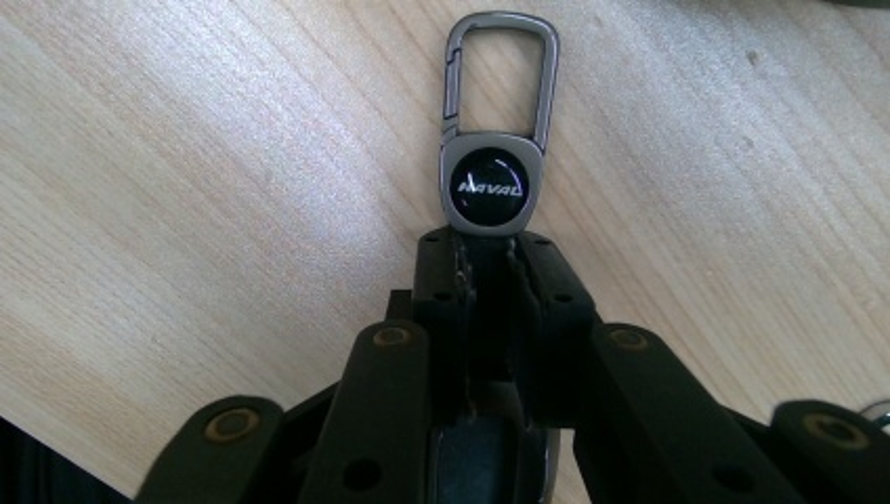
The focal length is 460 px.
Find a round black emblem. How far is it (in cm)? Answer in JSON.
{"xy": [494, 158], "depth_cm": 7.8}
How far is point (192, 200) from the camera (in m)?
0.103
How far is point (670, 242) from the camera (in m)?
0.105
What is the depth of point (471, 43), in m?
0.091
